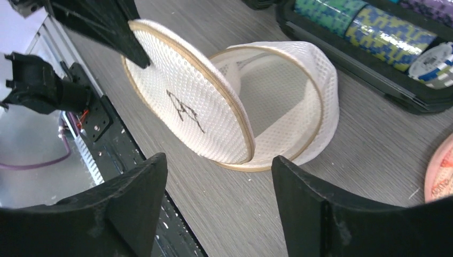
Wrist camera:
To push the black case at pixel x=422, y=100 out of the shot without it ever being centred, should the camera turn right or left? left
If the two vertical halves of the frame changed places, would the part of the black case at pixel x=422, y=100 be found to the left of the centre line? yes
